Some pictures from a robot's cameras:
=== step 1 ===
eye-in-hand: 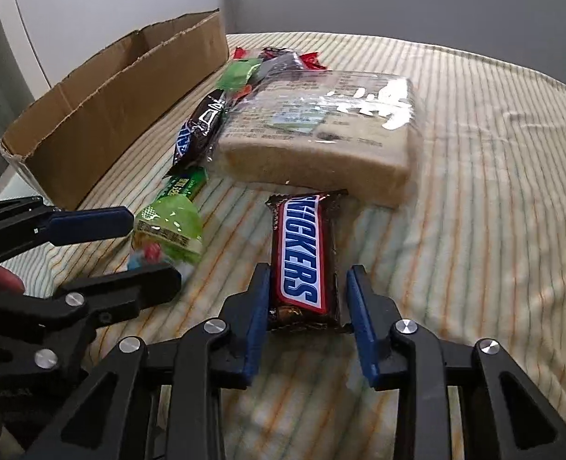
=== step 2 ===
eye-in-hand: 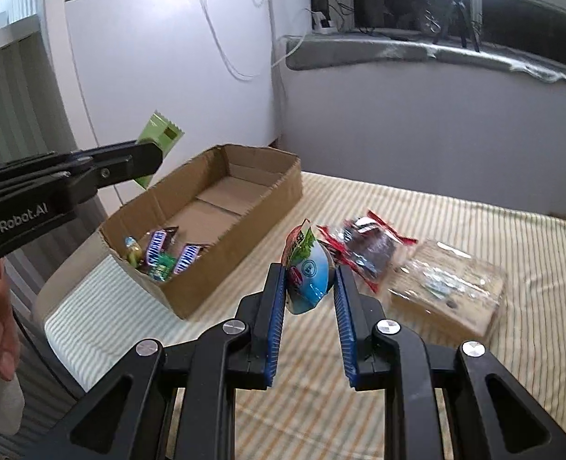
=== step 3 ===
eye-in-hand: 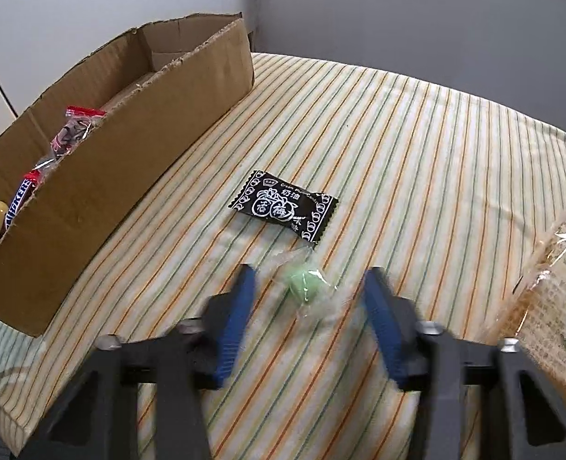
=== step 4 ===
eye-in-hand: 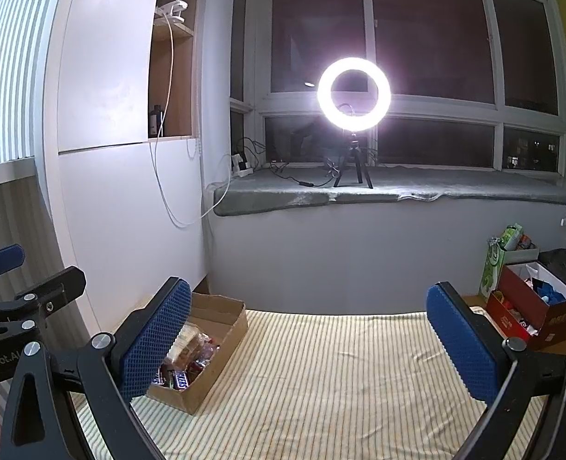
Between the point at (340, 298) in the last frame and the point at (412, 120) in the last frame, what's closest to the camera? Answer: the point at (340, 298) in the last frame
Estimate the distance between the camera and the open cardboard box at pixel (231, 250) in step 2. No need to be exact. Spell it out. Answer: twenty-nine centimetres
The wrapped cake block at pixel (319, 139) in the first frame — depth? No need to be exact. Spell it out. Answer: thirteen centimetres
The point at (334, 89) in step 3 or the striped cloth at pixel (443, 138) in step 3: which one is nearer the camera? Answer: the striped cloth at pixel (443, 138) in step 3
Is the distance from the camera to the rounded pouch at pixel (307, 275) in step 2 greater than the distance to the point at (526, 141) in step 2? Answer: no
